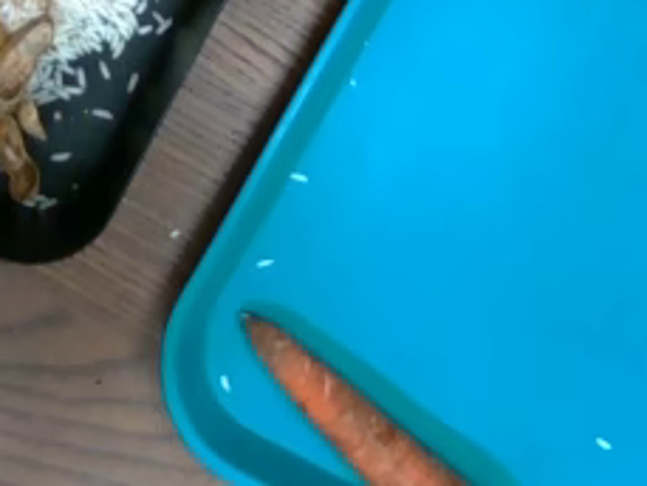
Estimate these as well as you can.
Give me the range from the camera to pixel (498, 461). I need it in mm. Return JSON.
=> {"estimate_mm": 334}
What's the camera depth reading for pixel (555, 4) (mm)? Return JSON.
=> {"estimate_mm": 306}
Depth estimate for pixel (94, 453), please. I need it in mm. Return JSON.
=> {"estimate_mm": 309}
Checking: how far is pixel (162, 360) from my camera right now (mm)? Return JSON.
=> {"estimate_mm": 293}
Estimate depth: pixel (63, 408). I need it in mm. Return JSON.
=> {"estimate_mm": 304}
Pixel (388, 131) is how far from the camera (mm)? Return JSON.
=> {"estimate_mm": 304}
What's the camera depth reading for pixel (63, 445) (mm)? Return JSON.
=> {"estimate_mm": 307}
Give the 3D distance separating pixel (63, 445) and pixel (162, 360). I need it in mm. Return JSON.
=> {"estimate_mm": 51}
